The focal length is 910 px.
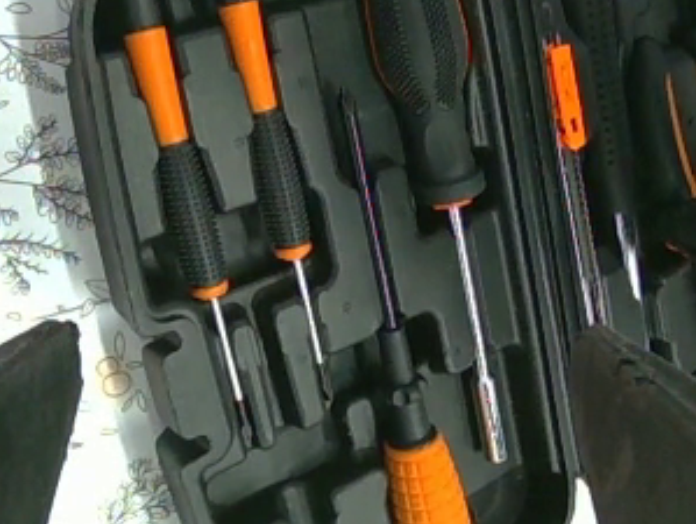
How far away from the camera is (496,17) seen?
0.299 meters

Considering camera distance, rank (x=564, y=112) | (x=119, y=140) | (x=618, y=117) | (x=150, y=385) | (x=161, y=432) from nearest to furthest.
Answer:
(x=119, y=140) < (x=150, y=385) < (x=161, y=432) < (x=564, y=112) < (x=618, y=117)

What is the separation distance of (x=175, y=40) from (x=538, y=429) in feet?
0.659

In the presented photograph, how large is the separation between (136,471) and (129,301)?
67 mm

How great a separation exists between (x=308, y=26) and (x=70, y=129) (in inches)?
3.00

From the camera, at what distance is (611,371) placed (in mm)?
129

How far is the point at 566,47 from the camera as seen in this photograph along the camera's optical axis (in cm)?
32.6

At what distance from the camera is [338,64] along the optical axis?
28.0 cm

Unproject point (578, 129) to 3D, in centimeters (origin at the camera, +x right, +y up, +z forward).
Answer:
(8.5, 4.9, 33.2)

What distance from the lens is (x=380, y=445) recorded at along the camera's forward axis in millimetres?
313

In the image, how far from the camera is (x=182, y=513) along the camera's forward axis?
0.888 ft

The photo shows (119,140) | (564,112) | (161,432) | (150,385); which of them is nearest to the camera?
(119,140)

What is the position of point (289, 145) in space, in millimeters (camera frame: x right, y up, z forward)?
(-17, 35, 269)

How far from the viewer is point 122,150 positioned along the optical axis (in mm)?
242

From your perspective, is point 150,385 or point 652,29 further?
point 652,29

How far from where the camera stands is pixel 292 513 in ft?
0.967

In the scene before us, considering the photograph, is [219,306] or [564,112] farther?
[564,112]

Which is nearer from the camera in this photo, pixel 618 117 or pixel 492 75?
pixel 492 75

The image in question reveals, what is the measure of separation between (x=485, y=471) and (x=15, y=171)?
0.202 m

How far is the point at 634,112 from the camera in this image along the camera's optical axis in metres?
0.360

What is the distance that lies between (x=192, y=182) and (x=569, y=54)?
6.12 inches

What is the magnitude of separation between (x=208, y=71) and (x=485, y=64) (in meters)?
0.099

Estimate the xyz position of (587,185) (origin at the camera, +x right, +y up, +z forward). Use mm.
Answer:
(94, 31, 357)
